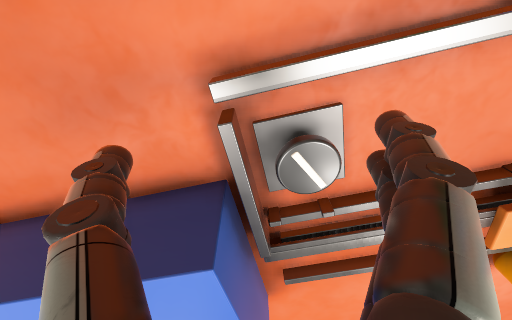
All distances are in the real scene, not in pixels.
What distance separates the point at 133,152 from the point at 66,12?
144mm

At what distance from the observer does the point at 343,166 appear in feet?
0.935

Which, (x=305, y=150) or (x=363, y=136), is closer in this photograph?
(x=305, y=150)

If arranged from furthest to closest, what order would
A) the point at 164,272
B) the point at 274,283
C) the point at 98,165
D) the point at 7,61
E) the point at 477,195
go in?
the point at 274,283
the point at 477,195
the point at 7,61
the point at 164,272
the point at 98,165

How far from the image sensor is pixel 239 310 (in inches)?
9.35

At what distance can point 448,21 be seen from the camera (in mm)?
208

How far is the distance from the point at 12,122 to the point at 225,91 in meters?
0.246

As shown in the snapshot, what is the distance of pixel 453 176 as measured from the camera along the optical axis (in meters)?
0.066

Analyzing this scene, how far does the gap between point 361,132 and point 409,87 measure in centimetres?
6.5

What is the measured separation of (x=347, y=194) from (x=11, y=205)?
0.462 metres

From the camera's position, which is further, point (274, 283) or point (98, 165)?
point (274, 283)

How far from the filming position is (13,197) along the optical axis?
1.010 feet

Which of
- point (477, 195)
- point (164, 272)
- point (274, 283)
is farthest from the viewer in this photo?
point (274, 283)

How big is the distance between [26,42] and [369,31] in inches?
12.75

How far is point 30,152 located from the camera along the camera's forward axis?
0.274 meters

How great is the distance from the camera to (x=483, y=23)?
7.55 inches

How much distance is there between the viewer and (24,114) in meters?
0.251

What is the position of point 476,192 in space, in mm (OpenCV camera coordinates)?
(309, 46, 321)

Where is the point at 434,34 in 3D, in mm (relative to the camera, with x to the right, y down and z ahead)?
(152, -107, 195)

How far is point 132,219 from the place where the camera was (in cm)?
27.0

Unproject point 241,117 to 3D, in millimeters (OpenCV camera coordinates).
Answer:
(-16, -48, 258)

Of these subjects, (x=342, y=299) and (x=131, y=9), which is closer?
(x=131, y=9)

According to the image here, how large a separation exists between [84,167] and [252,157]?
0.641ft
